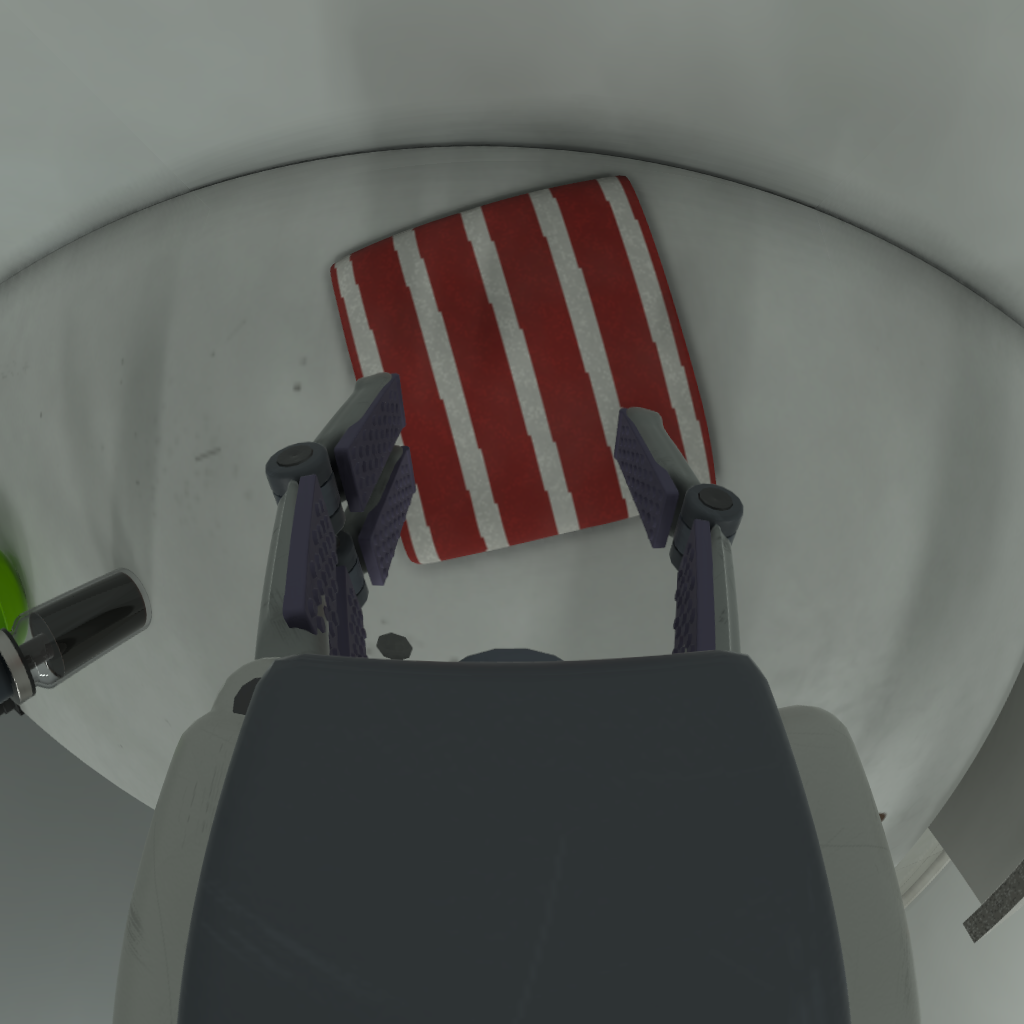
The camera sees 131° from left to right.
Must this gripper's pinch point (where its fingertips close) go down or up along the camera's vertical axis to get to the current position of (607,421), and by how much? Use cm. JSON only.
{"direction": "up", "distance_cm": 2.4}

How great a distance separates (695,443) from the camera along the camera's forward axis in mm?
191

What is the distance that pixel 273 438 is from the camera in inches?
8.50

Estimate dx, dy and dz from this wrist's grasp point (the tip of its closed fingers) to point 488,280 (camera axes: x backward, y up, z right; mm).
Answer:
(-52, 88, -11)

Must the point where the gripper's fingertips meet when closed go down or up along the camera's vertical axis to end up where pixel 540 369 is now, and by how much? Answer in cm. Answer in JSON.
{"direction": "up", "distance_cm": 4.7}

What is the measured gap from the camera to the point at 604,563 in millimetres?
217

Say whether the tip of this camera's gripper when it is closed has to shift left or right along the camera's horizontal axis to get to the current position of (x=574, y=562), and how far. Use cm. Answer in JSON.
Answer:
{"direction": "right", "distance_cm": 3.1}

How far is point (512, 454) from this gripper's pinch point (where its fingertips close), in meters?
0.07

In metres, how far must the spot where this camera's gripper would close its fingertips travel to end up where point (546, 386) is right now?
0.07

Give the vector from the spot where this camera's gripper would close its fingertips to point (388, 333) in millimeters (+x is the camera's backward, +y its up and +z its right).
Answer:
(-60, 66, -57)

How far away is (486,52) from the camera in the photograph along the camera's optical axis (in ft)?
0.34

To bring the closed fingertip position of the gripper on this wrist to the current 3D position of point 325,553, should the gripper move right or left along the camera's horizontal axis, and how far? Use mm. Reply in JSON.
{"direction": "left", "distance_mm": 35}

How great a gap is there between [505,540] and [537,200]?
160mm

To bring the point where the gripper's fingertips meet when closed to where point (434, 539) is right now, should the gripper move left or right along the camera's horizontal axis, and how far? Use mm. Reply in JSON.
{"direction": "left", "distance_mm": 36}

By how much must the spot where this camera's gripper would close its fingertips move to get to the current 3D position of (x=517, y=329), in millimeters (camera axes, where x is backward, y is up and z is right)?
(-57, 65, 2)

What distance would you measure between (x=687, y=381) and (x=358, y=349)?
15.2 centimetres

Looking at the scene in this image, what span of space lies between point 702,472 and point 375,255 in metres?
0.18

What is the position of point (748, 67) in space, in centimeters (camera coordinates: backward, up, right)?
(-8.6, 15.9, 8.5)

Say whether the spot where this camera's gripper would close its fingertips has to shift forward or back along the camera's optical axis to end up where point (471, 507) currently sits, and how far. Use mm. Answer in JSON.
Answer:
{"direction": "forward", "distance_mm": 71}

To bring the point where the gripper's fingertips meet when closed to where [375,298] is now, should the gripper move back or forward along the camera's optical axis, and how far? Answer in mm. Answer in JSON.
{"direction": "forward", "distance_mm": 55}
